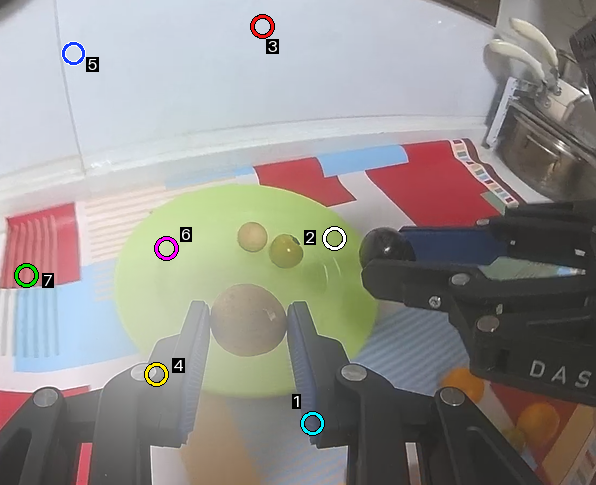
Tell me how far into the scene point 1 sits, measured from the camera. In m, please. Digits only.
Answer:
0.071
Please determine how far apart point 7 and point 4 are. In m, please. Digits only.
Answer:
0.255
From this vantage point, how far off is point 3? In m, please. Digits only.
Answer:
0.280
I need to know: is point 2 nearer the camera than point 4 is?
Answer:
No
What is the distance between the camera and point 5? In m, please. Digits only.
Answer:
0.206
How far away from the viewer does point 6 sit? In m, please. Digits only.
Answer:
0.274
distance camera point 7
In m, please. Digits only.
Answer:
0.223
